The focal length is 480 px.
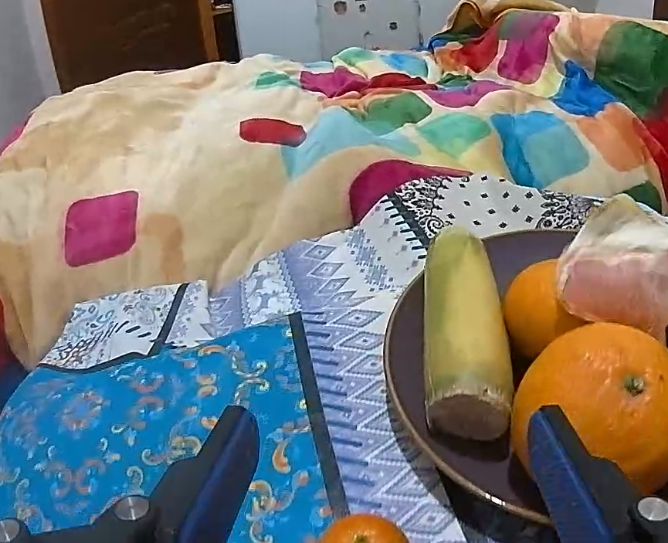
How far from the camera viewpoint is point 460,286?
20.7 cm

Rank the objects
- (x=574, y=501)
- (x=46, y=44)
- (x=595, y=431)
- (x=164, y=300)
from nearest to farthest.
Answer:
1. (x=574, y=501)
2. (x=595, y=431)
3. (x=164, y=300)
4. (x=46, y=44)

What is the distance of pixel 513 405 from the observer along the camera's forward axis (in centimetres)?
15.7

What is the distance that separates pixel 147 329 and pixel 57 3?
99.46 inches

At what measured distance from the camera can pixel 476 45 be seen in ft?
3.060

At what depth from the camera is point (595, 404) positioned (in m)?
0.122

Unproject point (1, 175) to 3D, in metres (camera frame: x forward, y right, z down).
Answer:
(0.521, -0.457, -0.132)

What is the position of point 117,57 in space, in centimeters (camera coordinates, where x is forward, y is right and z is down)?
(217.1, -118.5, -113.6)

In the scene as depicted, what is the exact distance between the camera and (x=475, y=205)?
1.291 ft

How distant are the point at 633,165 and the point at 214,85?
26.53 inches

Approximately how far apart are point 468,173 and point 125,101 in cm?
51.3

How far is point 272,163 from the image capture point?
19.60 inches

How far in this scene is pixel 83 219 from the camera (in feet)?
1.510

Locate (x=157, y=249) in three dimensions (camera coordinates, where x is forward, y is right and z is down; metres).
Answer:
(0.433, -0.169, -0.022)

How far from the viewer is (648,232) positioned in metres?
0.161

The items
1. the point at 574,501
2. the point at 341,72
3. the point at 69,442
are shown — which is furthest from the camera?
the point at 341,72

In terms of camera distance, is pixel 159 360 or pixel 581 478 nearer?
pixel 581 478

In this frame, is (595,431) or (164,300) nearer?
(595,431)

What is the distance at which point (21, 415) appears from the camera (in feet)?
0.776

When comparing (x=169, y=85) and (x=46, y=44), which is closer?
(x=169, y=85)

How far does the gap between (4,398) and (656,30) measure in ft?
3.329

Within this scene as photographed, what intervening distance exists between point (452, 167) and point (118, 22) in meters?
2.359

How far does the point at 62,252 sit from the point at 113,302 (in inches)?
5.23
